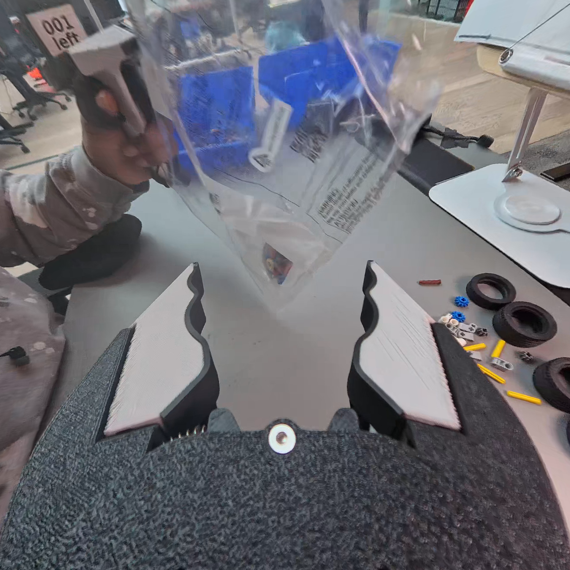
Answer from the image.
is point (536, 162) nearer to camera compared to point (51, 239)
no

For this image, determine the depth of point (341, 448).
about 0.050 m

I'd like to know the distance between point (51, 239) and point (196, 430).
about 0.435 m

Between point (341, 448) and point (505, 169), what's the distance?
about 0.543 m

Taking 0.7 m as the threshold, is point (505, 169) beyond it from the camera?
no

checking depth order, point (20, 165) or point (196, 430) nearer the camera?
point (196, 430)

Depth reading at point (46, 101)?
about 3.358 m

